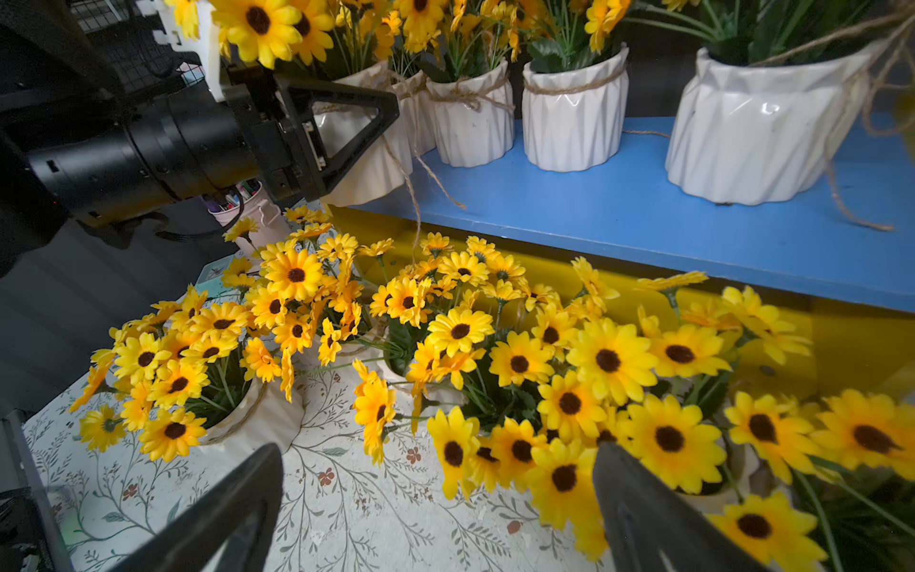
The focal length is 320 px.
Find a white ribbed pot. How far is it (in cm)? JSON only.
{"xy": [757, 117], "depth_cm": 19.5}
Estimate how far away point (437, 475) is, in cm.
29.1
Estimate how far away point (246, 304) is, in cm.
30.6
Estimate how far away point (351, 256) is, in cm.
28.4
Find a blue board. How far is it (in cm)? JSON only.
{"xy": [615, 211], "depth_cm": 25.7}
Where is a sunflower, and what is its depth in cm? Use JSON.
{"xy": [675, 447], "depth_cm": 15.4}
